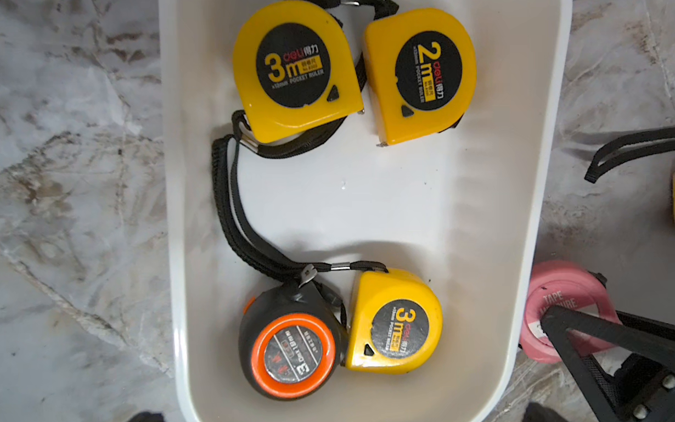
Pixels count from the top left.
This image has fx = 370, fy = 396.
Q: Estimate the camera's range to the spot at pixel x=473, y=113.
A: 21.5 centimeters
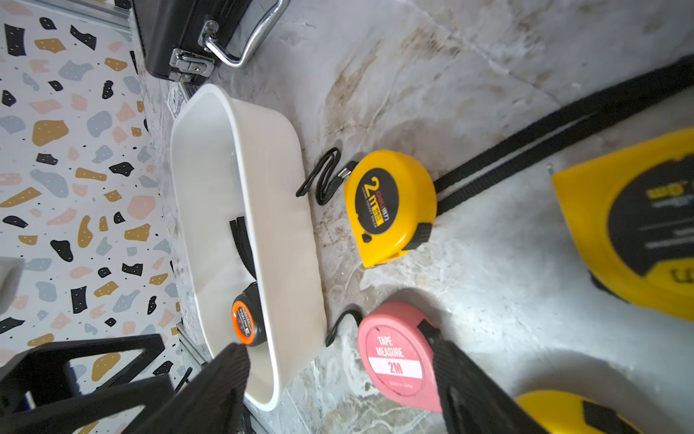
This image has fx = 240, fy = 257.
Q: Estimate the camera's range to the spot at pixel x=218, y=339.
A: 27.8 centimeters
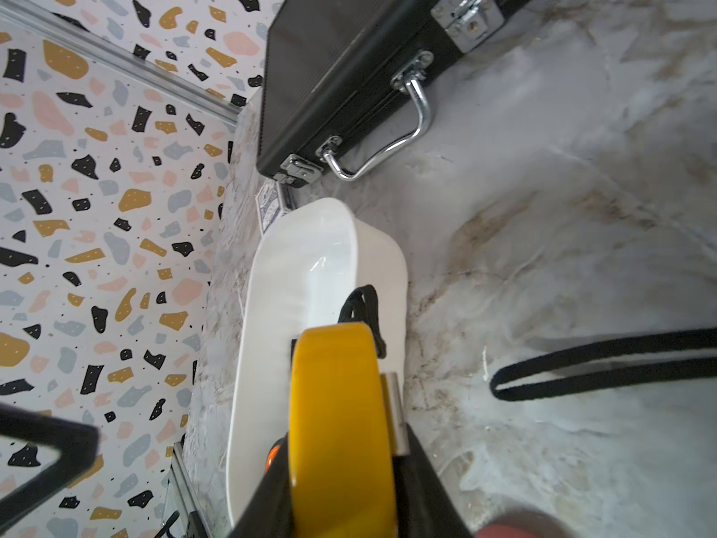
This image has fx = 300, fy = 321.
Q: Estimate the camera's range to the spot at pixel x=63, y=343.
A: 55.2 centimeters
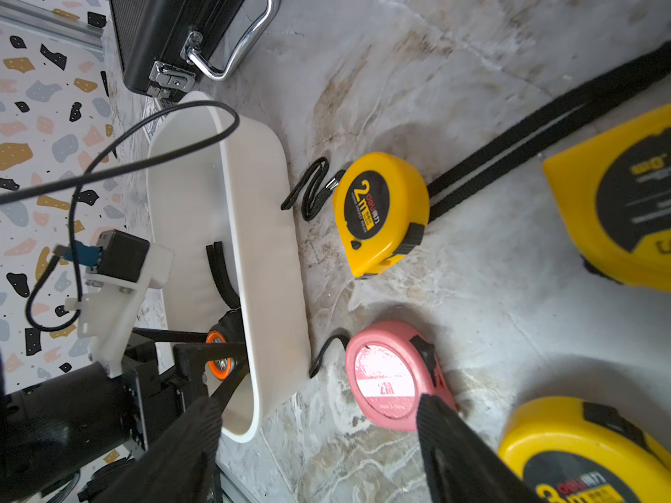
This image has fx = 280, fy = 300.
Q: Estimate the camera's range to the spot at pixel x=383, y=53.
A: 16.9 centimeters
